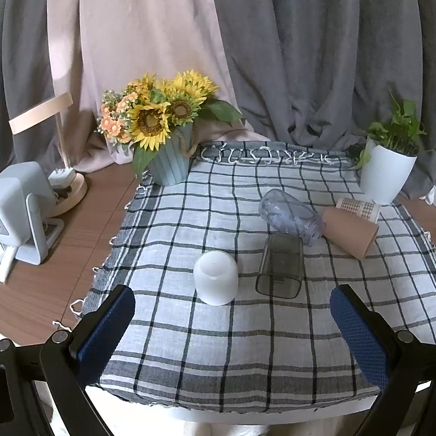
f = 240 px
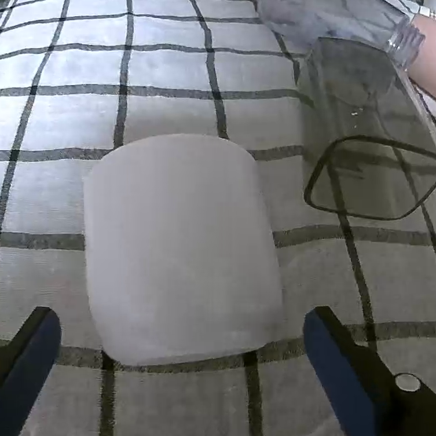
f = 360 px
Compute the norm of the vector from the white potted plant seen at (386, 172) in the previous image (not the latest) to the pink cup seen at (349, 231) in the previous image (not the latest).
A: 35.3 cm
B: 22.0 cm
B
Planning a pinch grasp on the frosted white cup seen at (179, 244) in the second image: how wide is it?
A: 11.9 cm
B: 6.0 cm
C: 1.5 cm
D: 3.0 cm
B
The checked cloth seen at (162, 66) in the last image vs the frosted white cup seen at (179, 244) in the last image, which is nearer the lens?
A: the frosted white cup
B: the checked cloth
A
